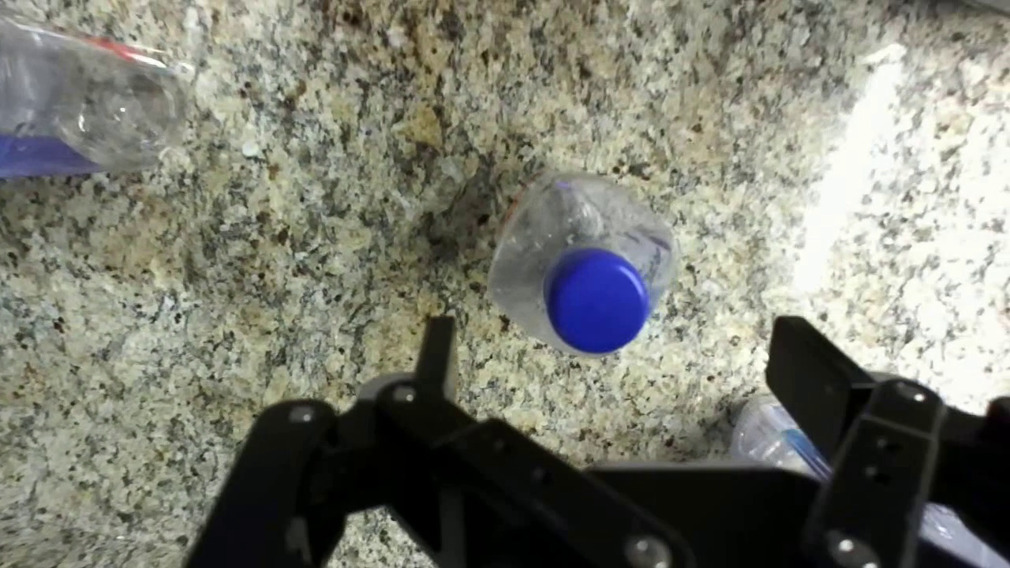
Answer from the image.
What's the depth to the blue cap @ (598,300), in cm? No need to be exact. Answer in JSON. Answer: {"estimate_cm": 17}
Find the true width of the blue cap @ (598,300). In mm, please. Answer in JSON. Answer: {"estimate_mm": 31}
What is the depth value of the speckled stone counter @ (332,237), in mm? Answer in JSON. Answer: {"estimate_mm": 347}
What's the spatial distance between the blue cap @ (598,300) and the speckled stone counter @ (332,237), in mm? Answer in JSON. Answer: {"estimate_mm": 226}
